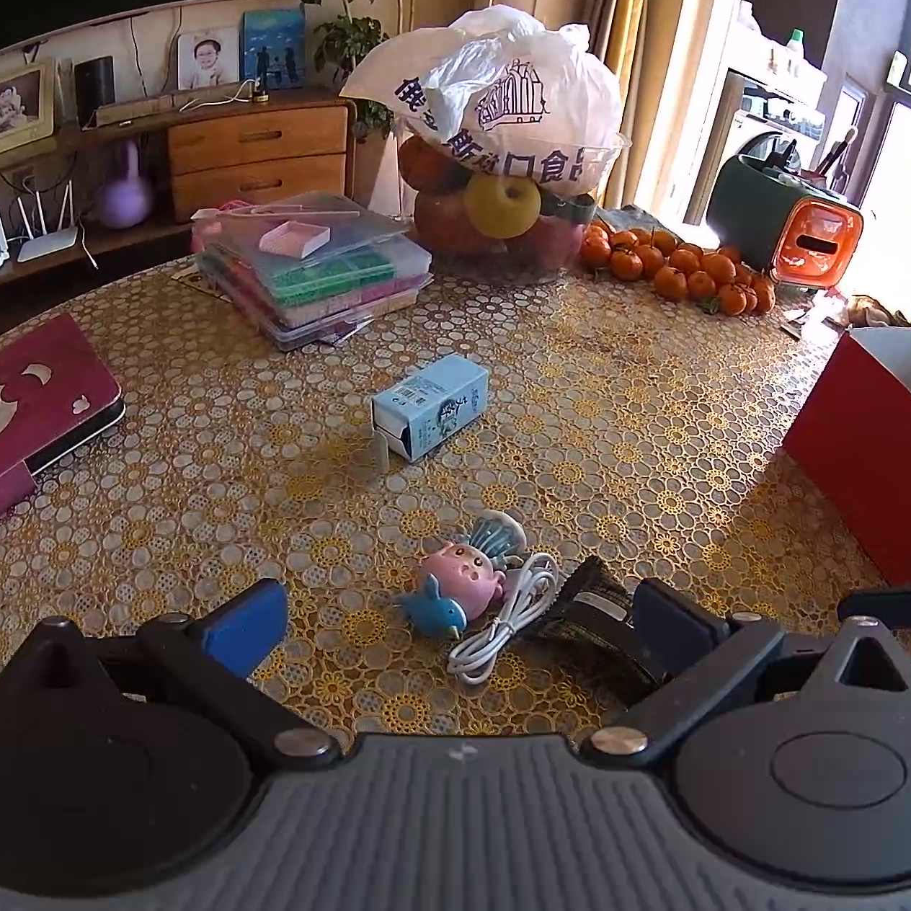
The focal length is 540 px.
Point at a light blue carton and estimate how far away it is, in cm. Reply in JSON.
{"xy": [431, 406], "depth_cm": 30.0}
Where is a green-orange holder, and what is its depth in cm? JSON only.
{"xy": [784, 218], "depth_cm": 51.0}
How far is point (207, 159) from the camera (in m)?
1.172
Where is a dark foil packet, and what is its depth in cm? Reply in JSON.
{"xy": [592, 609], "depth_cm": 22.5}
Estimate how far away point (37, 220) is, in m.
1.161
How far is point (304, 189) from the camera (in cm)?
137.2
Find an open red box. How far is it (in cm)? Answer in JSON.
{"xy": [899, 449], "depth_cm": 26.6}
